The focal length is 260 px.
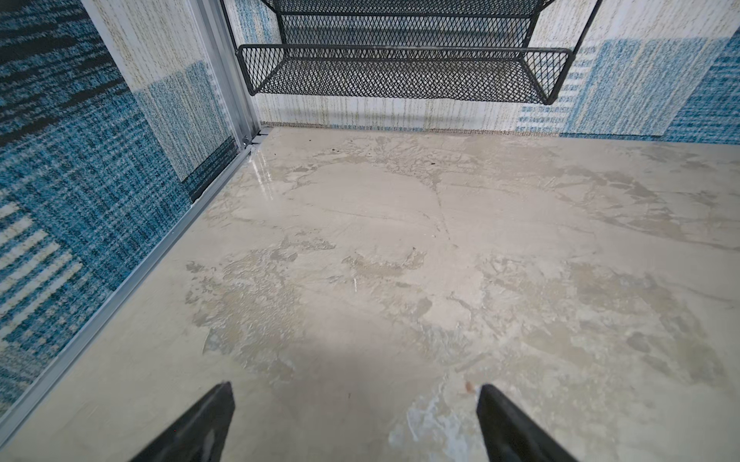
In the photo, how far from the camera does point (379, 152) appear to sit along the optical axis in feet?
1.177

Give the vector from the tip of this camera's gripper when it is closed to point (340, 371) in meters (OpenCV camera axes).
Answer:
(-0.009, 0.041, 0.076)

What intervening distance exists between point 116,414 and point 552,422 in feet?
0.850

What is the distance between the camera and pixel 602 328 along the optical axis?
0.592 ft

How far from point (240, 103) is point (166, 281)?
0.315m

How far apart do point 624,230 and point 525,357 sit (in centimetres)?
17.3

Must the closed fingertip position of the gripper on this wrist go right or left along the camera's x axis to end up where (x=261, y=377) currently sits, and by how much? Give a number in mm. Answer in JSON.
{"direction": "left", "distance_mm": 61}

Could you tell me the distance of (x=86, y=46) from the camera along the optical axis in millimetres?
238

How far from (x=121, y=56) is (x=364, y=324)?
1.147 ft

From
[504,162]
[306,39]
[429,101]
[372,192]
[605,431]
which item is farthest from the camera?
[429,101]

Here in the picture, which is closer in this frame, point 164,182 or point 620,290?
point 620,290

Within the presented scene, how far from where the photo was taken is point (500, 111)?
1.269 feet

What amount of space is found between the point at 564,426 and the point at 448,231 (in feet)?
0.482

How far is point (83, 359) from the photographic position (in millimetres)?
184

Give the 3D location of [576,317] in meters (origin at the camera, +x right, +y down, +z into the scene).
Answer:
(0.160, 0.064, 0.187)

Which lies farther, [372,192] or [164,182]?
[164,182]

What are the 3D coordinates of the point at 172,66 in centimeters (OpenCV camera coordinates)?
(-23.1, -18.4, 32.8)

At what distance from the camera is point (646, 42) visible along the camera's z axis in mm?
315

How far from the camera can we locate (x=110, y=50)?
0.259 m

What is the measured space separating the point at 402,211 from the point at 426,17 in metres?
0.243

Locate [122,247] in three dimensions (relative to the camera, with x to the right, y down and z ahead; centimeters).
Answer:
(-25.7, 2.6, 28.7)

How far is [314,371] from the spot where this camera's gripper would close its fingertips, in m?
0.091

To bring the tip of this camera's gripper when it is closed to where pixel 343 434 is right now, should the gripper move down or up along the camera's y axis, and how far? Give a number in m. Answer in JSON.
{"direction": "down", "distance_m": 0.062}

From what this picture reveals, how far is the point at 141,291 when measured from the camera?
221mm

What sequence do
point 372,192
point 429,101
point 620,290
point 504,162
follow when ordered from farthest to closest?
point 429,101 > point 504,162 > point 372,192 > point 620,290

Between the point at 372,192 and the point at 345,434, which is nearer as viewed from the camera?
the point at 345,434

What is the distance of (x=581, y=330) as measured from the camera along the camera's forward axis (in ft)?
0.592
